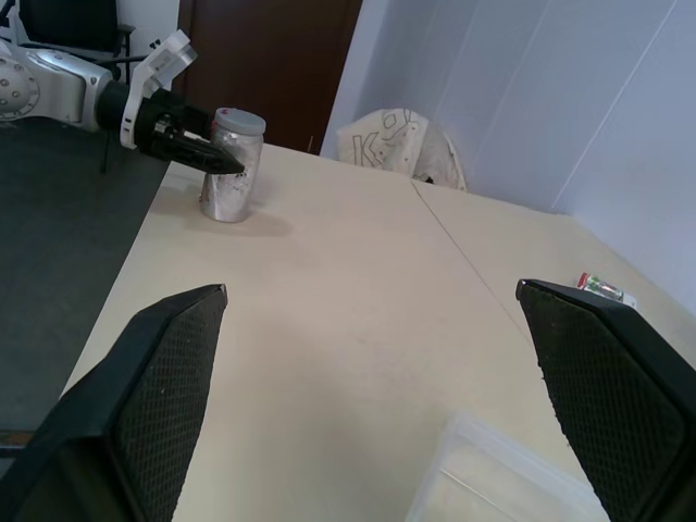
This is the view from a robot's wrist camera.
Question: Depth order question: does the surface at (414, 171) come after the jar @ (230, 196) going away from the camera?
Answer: yep

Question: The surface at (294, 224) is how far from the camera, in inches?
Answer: 19.4 in

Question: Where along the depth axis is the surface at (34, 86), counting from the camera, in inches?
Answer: 13.9 in

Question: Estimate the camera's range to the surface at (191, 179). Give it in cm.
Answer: 50.8 cm

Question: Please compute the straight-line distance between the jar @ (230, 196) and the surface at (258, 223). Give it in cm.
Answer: 4.8 cm

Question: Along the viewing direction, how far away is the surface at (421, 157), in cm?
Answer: 133.8 cm

